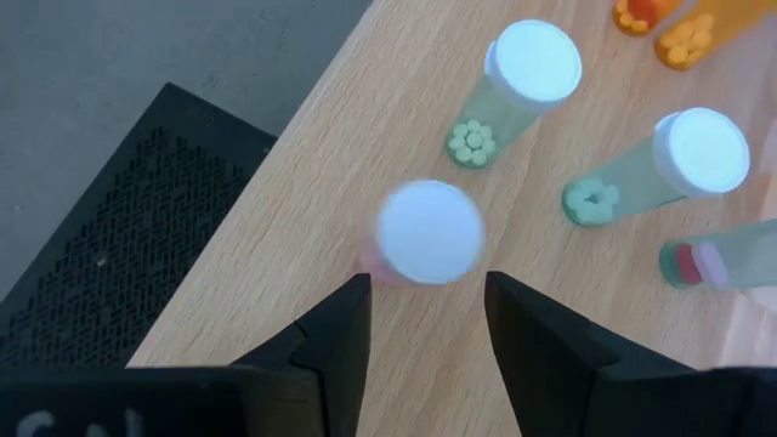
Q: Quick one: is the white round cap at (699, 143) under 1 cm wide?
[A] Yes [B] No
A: [B]
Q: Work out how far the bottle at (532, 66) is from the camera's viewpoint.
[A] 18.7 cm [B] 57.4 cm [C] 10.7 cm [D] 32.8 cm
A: [C]
